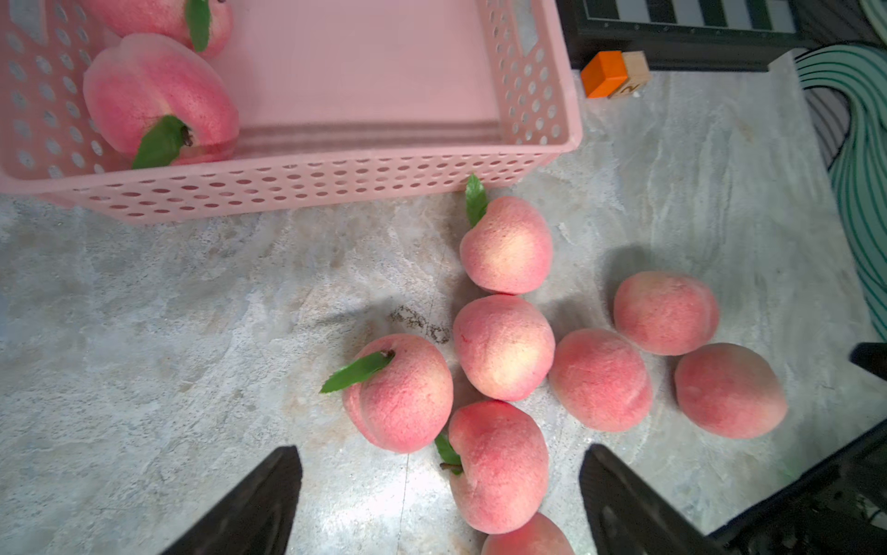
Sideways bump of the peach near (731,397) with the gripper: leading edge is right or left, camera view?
right
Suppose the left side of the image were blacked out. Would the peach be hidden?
no
